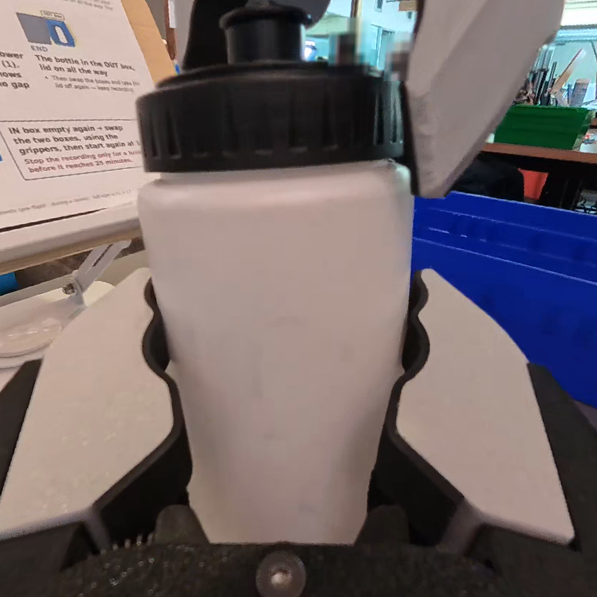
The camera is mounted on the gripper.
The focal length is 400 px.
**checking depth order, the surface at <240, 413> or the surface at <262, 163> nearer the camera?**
surface at <262, 163>

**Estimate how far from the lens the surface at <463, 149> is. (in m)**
0.076

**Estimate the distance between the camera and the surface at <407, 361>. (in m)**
0.103

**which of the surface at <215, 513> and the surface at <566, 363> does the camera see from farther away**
surface at <566, 363>

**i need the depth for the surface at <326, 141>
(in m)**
0.074

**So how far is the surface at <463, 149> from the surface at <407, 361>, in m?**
0.052

